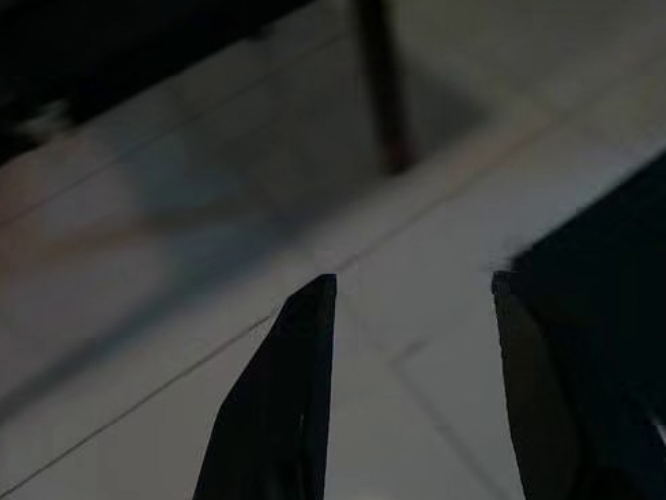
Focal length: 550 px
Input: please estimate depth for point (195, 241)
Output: Approximately 924 mm
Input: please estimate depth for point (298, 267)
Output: Approximately 848 mm
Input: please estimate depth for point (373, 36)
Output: Approximately 746 mm
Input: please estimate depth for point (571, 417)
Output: Approximately 71 mm
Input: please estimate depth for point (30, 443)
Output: Approximately 809 mm
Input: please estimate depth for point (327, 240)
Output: Approximately 865 mm
